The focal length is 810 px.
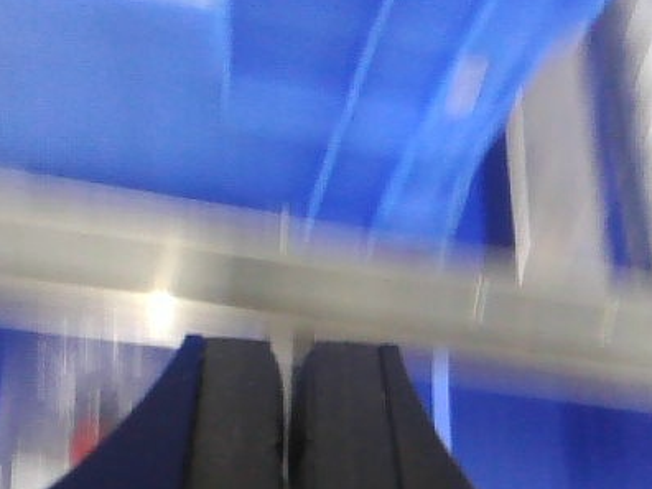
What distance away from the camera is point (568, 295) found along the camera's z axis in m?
0.347

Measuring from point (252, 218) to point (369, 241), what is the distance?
4.9cm

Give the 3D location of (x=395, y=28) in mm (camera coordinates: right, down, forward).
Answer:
(20, -62, 235)

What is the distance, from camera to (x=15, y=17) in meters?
0.235

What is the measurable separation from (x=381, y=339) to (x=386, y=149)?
0.296 ft

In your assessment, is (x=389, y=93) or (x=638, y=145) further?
(x=638, y=145)

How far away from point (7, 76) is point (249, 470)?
8.46 inches

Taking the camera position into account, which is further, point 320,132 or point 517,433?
point 517,433

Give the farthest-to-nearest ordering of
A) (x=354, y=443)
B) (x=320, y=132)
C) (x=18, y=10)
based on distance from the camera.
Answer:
1. (x=320, y=132)
2. (x=18, y=10)
3. (x=354, y=443)

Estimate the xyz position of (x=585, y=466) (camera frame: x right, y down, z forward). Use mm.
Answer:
(278, 239, 912)

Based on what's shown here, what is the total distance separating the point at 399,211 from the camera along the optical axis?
0.325 meters

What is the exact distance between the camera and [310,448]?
95 millimetres

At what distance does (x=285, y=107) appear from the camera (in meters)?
0.273

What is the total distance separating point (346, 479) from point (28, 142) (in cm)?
24.9

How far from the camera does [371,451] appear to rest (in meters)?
0.095

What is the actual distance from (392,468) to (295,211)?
0.242 metres

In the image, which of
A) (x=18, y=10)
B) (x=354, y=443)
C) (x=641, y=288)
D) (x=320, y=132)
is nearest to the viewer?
(x=354, y=443)

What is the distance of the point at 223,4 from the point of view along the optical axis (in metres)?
0.225

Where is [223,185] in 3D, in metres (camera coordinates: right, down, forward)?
(-0.041, -0.023, 0.318)

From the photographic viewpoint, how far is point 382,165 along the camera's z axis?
297mm

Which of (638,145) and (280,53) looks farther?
(638,145)

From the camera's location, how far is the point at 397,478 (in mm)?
91

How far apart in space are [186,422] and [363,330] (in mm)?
255
